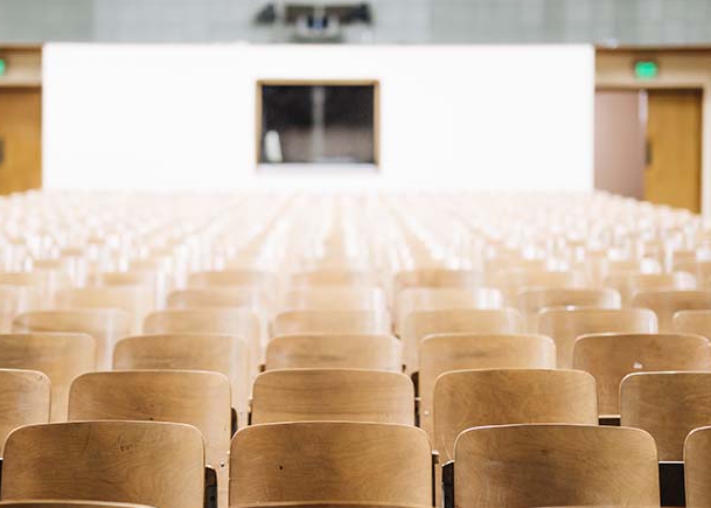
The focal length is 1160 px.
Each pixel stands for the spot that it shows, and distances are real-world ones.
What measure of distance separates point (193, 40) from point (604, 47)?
6.63 metres

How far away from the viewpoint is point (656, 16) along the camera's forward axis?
1870 cm

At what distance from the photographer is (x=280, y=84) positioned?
62.2 feet

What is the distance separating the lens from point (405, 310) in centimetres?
526

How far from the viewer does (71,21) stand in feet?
61.4

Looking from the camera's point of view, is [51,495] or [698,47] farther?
[698,47]

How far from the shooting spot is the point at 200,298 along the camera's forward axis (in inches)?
208

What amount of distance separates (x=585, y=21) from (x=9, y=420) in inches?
660

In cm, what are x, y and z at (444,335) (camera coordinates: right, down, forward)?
(30, 28, 396)

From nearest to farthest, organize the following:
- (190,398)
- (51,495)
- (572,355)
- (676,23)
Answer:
(51,495)
(190,398)
(572,355)
(676,23)

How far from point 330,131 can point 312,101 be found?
589mm

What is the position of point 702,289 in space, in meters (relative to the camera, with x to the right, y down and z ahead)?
(1.76, 0.18, 5.93)

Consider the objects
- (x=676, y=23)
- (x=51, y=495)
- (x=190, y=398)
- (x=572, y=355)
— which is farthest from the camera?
(x=676, y=23)

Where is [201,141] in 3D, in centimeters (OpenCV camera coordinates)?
(-253, -184, 1892)

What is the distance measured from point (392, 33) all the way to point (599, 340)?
598 inches

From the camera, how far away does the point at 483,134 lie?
1908cm

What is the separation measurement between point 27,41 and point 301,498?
56.9 feet

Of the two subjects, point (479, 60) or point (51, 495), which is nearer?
point (51, 495)

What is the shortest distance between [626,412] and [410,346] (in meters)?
1.39

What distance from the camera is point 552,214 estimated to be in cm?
1166

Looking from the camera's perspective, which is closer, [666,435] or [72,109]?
[666,435]

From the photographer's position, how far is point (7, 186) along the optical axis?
822 inches

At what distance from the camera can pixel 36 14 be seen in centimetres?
1867
